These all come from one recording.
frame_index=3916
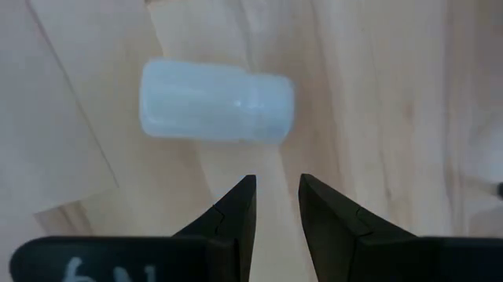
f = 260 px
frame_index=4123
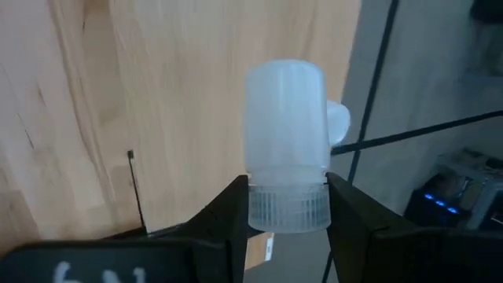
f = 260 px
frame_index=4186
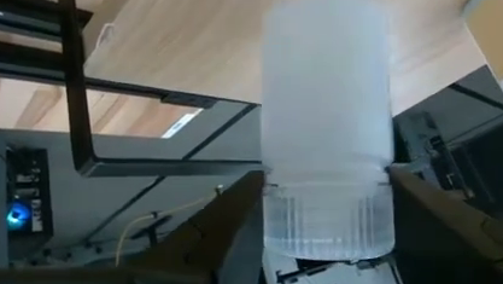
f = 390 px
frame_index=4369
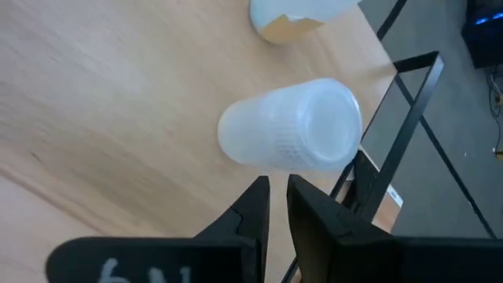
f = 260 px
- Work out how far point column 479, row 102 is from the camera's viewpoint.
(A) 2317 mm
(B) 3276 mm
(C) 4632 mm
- A
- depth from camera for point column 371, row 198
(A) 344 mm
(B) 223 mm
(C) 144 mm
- C
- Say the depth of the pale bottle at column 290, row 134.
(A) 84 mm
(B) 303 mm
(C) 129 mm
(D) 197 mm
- A
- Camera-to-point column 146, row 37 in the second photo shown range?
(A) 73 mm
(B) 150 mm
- B
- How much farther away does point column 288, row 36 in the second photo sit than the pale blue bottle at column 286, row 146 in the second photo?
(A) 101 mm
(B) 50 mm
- A
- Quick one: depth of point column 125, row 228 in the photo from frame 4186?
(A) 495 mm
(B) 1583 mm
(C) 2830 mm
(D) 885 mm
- C
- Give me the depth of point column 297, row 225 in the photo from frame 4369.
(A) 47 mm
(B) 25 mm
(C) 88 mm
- C
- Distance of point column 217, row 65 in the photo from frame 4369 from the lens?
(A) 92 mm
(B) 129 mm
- B
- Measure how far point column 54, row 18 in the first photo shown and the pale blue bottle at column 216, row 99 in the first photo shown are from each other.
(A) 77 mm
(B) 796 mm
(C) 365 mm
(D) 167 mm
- A
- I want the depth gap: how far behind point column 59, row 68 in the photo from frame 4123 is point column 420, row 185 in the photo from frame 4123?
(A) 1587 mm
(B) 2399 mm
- B
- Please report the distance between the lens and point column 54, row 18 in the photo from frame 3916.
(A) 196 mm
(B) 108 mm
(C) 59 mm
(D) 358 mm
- B
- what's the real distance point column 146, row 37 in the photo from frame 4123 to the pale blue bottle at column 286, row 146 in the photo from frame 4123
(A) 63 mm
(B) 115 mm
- B
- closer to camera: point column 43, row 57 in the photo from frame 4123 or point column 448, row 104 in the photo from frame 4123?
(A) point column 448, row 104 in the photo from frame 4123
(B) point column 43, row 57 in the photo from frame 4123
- B
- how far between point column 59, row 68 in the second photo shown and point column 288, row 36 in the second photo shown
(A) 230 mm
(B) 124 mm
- A
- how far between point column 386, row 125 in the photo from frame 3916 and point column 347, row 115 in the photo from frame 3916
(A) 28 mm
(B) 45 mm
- A
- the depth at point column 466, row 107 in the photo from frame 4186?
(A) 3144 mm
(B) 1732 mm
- A
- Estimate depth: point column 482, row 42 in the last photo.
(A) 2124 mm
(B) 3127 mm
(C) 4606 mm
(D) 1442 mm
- A
